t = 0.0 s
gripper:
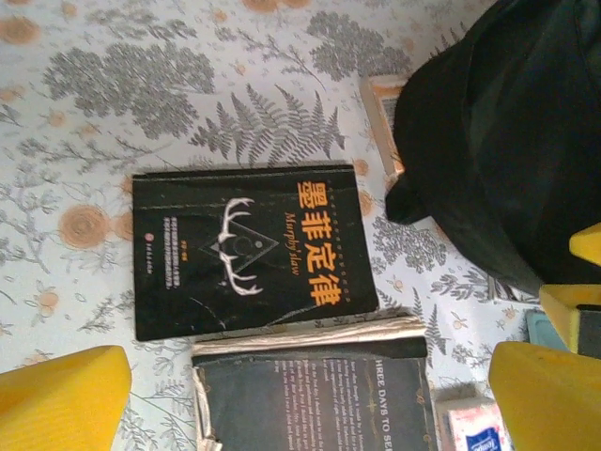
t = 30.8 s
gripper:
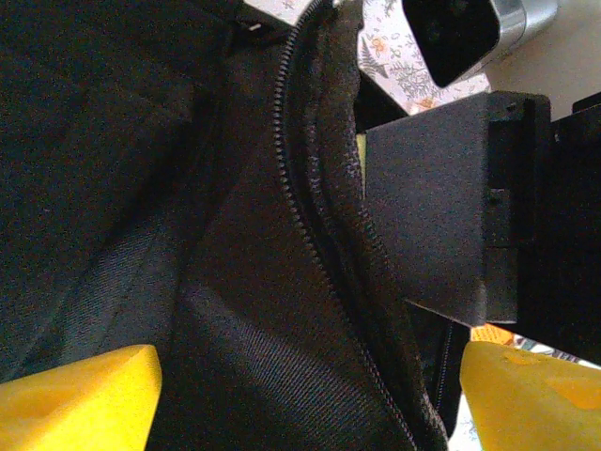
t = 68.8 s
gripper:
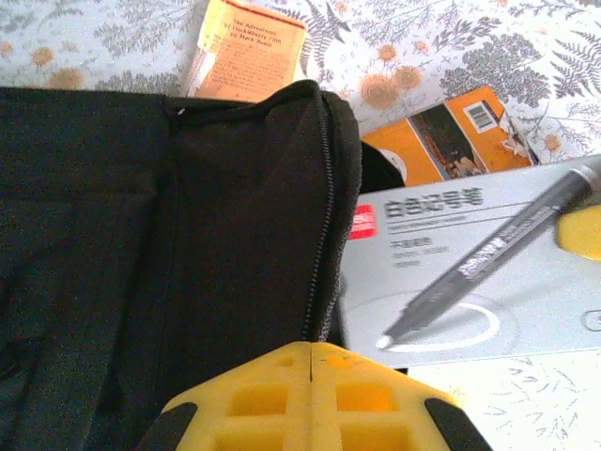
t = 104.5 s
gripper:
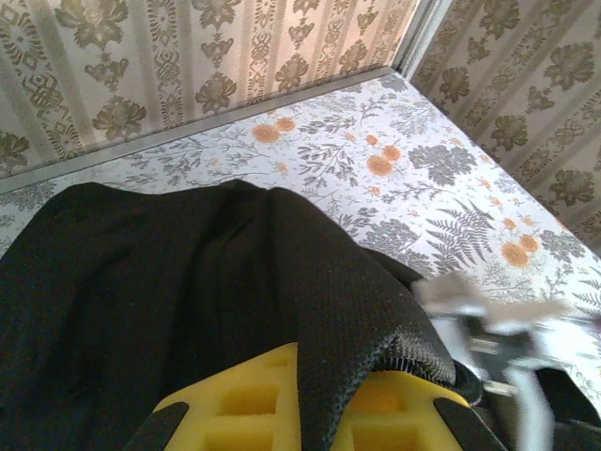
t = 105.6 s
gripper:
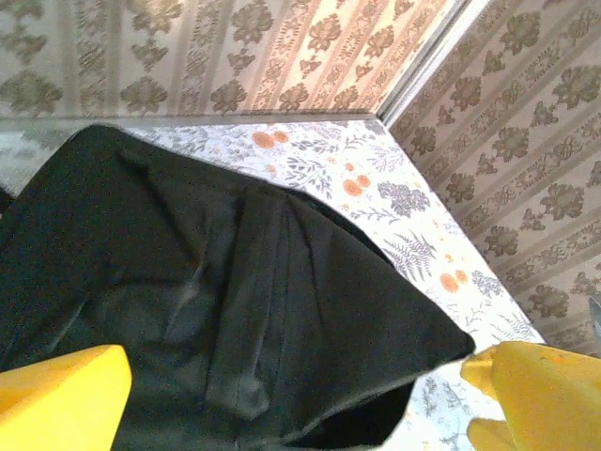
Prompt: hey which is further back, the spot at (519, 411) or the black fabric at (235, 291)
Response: black fabric at (235, 291)

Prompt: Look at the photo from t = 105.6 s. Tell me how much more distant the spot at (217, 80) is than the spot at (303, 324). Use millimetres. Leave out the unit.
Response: 276

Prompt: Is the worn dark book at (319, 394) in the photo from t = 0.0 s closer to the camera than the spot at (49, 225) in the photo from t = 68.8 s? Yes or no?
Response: no

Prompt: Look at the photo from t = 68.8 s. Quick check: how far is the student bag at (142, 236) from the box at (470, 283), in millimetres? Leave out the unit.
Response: 212

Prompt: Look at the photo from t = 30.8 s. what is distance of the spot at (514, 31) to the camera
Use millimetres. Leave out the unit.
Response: 110

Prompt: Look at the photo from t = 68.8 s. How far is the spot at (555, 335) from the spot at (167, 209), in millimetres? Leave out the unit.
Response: 244

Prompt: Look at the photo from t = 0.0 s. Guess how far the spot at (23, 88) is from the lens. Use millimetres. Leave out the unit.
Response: 334

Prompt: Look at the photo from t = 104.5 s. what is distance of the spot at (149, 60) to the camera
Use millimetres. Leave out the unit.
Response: 442

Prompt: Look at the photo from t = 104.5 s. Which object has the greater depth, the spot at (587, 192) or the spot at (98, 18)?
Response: spot at (587, 192)

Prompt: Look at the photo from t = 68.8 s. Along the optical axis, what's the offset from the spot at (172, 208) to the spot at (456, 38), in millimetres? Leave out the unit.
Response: 182

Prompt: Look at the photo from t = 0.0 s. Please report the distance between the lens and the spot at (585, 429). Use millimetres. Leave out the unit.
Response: 64

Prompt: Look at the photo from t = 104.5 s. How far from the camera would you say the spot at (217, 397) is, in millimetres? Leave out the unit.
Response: 67

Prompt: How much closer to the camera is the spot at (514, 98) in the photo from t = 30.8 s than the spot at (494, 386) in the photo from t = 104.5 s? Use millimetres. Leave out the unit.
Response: 52

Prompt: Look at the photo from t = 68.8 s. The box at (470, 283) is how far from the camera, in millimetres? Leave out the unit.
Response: 166

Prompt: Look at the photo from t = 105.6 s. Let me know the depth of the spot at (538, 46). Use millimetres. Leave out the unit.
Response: 631

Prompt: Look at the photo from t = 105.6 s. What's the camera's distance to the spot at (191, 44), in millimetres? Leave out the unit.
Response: 518

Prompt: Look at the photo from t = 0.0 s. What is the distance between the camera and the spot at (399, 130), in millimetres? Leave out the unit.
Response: 364

